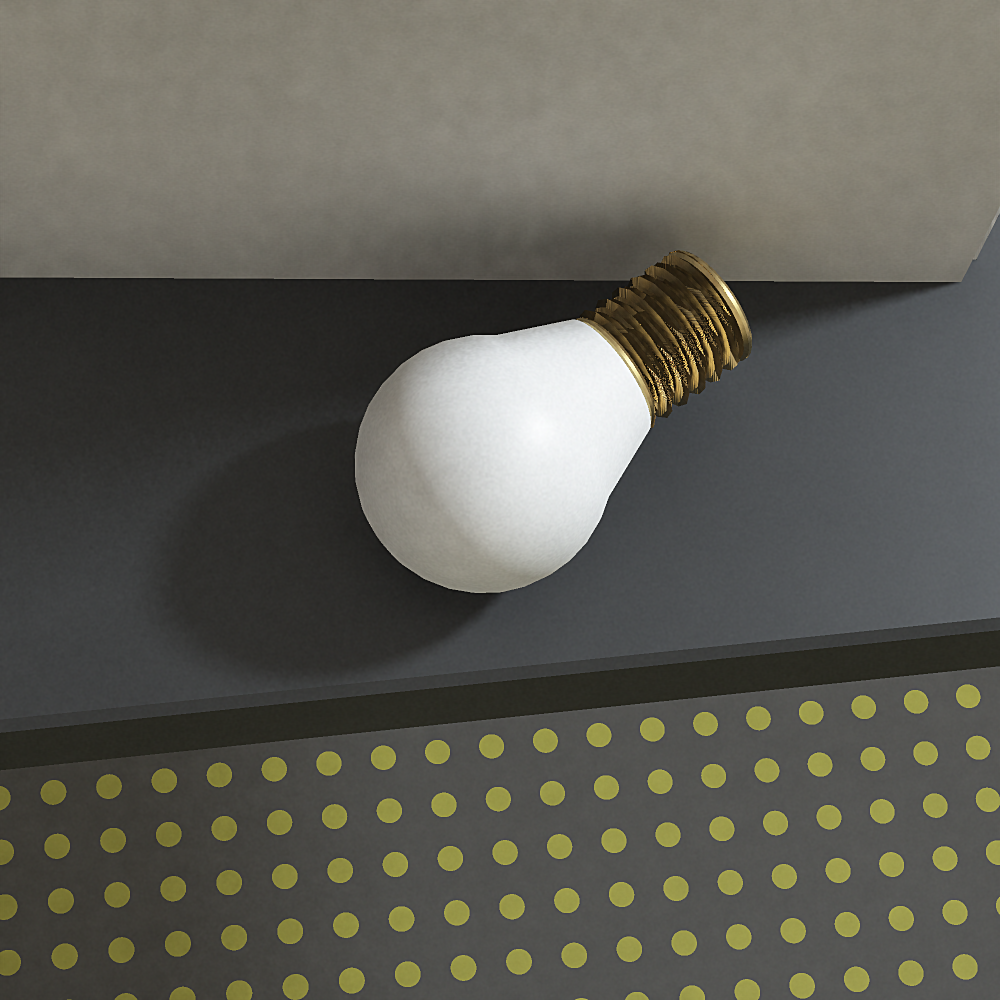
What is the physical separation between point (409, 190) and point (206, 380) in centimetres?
6.0

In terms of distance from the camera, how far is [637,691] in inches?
21.03

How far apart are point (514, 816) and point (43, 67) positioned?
0.968 metres

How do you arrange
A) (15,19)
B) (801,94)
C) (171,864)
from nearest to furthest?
(15,19) → (801,94) → (171,864)

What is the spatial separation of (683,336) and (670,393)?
0.011 m

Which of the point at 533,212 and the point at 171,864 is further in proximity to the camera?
the point at 171,864

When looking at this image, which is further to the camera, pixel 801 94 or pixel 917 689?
pixel 917 689

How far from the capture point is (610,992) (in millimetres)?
1365

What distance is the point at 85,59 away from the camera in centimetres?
45.8

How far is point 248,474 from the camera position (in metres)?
0.525

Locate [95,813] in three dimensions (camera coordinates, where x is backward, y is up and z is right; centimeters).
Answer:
(-138.2, -16.1, -20.8)

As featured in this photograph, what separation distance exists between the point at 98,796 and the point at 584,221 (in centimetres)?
91.8

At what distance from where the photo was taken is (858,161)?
19.65 inches

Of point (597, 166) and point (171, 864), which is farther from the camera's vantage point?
point (171, 864)

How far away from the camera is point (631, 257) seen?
0.535m

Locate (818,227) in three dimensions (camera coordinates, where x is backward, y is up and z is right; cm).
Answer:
(-52.4, 5.3, 6.2)

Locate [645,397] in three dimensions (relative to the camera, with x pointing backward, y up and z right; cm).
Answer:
(-50.2, 1.9, 2.7)

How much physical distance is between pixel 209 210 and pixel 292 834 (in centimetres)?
90.3

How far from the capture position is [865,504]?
531 millimetres

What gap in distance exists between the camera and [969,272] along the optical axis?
0.550 m

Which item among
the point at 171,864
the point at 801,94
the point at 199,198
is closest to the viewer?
the point at 801,94

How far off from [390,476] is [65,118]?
0.086m

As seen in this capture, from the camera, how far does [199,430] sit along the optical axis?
0.528 m
